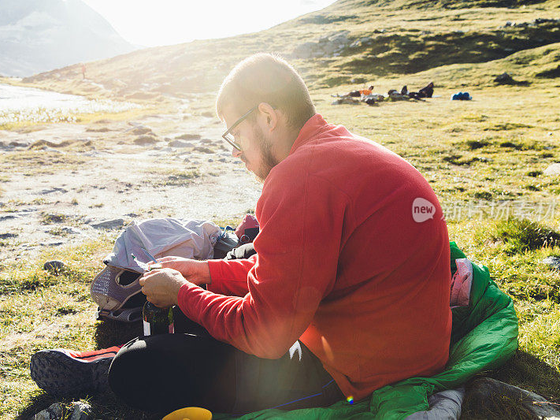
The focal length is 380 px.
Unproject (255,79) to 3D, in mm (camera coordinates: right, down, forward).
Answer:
(-142, -758, 2181)

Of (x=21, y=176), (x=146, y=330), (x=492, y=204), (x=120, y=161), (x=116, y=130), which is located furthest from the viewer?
(x=116, y=130)

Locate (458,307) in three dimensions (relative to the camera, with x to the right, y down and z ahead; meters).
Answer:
(1.49, 0.82, 3.20)

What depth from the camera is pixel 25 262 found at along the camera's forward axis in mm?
5161

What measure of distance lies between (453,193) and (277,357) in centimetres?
796

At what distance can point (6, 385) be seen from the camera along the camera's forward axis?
2.96 meters

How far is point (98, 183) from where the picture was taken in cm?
952

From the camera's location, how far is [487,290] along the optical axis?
3.26 meters

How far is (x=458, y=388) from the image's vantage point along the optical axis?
92.3 inches

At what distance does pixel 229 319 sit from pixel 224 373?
1.48ft

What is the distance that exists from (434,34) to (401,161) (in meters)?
69.5

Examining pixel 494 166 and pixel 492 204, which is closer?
pixel 492 204

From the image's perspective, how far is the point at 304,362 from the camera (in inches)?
93.0

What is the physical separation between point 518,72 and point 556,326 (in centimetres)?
4489

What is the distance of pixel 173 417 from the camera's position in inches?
88.2

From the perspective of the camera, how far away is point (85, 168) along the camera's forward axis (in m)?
11.0

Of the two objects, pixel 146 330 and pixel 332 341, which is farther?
pixel 146 330

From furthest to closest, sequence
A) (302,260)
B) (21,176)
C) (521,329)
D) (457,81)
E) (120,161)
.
(457,81) → (120,161) → (21,176) → (521,329) → (302,260)

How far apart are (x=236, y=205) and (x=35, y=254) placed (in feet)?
12.7

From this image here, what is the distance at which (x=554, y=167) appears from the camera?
10165 millimetres

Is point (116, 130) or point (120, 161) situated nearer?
point (120, 161)

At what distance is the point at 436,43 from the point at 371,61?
1056 centimetres

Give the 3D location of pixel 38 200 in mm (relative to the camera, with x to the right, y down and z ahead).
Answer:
(-5151, -202, 7934)
